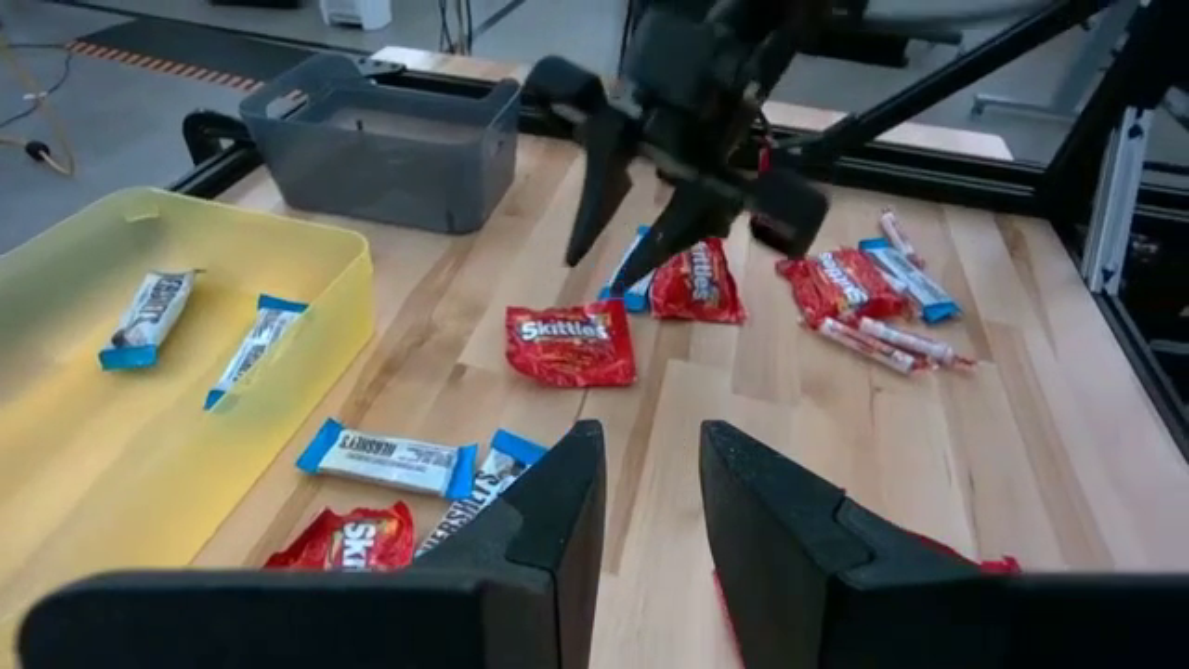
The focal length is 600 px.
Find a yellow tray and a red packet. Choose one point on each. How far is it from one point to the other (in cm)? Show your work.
Yellow tray: at (88, 411), depth: about 34.2 cm
Red packet: at (567, 341), depth: about 39.5 cm
Difference in the image plane: about 27.6 cm
Depth difference = 39.5 - 34.2 = 5.3 cm
Total distance = sqrt(difference in the image plane^2 + depth difference^2) = sqrt(27.6^2 + 5.3^2) = 28.1 cm
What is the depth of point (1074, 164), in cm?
52.8
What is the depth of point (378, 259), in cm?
46.0
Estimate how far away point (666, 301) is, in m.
0.43
